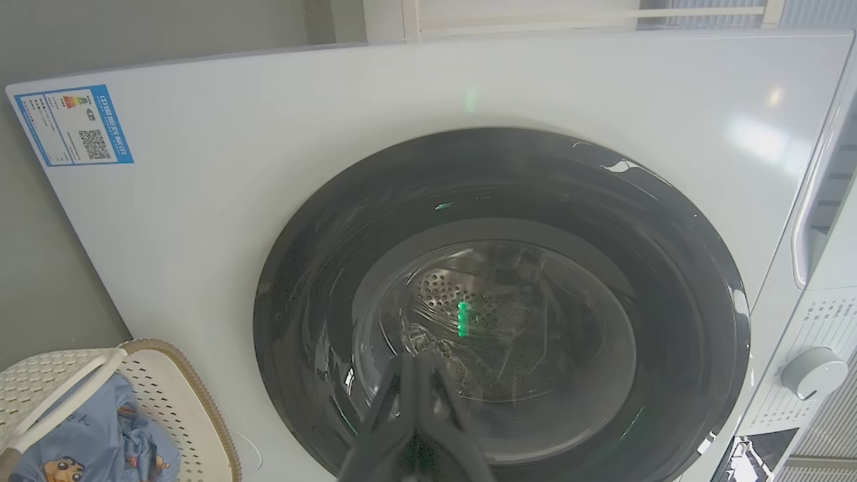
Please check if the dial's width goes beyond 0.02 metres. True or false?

true

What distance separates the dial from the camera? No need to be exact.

around 0.37 metres

